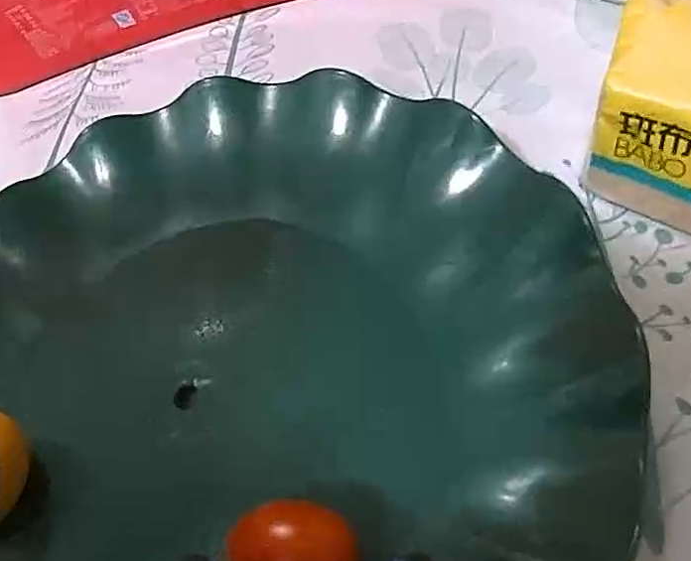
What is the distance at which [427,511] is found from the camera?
14.0 cm

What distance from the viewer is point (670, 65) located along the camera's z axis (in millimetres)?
154

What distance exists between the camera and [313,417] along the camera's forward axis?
159 millimetres

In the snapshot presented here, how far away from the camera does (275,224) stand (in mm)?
197

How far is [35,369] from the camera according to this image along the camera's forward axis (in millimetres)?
188

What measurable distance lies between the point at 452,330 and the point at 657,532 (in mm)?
78

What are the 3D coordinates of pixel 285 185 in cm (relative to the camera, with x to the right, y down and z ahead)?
(-2.0, -3.2, 20.2)

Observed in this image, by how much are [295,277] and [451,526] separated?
3.44 inches

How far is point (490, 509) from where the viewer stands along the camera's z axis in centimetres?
13.4

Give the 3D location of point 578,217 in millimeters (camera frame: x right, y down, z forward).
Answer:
(63, -19, 156)

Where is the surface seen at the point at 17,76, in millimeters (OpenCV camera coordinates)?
(-181, -126, 299)

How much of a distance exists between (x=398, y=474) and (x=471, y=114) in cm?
11.0

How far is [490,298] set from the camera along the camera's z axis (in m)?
0.162

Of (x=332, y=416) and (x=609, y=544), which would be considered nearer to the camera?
(x=609, y=544)

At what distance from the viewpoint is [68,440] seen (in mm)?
170

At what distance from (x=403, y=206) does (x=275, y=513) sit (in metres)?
0.100

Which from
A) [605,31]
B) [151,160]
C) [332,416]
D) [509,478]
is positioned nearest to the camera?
[509,478]

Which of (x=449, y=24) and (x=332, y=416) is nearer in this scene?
(x=332, y=416)

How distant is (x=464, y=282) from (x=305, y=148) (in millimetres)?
73

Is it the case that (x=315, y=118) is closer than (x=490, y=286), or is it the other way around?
(x=490, y=286)

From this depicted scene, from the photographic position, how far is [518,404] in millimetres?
145

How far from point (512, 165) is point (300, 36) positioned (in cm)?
14.8

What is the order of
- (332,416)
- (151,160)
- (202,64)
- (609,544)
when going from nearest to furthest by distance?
(609,544) → (332,416) → (151,160) → (202,64)
